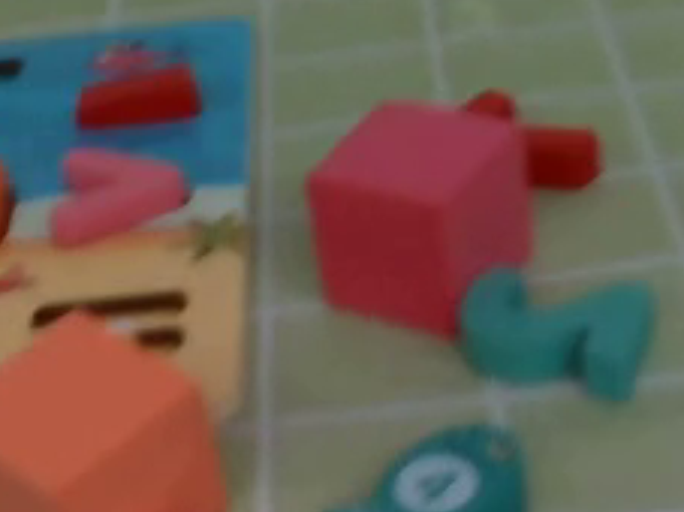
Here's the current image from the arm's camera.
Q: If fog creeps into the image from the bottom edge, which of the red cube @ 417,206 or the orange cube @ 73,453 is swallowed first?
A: the orange cube
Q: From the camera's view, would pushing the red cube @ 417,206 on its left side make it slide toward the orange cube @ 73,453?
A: no
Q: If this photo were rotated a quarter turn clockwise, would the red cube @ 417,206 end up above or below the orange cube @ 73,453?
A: below
